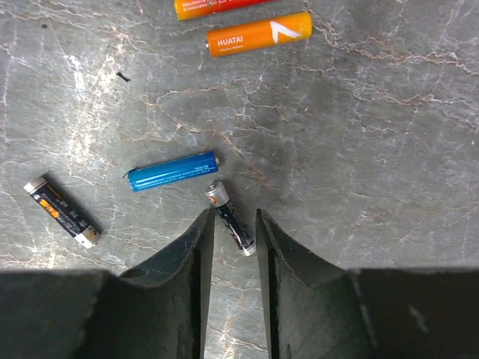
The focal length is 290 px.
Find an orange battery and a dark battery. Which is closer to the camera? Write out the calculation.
Orange battery: pixel (258, 34), depth ≈ 11.7 cm
Dark battery: pixel (230, 217), depth ≈ 15.1 cm
Comparison: 11.7 < 15.1
Closer to the camera: orange battery
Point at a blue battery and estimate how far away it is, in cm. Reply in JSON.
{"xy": [173, 172], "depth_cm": 13.5}
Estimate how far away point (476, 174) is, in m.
0.16
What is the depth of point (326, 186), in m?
0.15
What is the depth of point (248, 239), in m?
0.15
